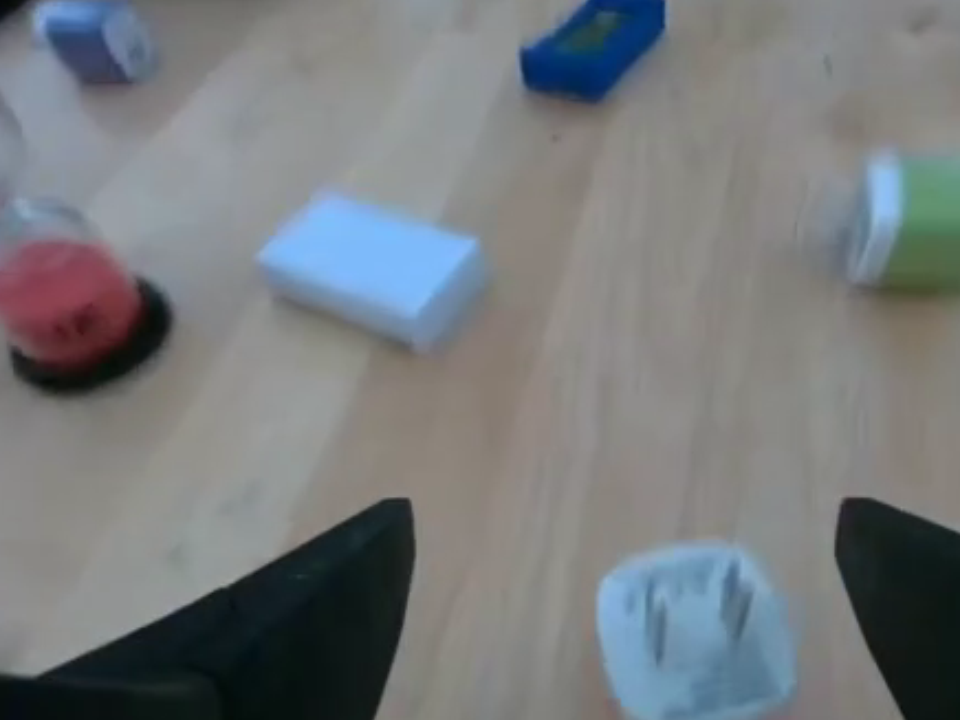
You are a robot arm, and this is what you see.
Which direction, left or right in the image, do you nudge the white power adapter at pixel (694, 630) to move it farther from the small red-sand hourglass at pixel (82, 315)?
right

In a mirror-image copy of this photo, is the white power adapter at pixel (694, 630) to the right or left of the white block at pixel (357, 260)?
left

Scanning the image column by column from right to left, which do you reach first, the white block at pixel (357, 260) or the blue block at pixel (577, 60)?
the blue block

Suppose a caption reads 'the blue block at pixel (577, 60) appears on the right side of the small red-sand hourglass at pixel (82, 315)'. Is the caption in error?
no

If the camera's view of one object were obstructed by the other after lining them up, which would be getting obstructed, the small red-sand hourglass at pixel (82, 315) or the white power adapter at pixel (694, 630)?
the small red-sand hourglass

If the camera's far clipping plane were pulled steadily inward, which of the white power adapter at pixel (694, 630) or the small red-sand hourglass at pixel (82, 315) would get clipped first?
the small red-sand hourglass

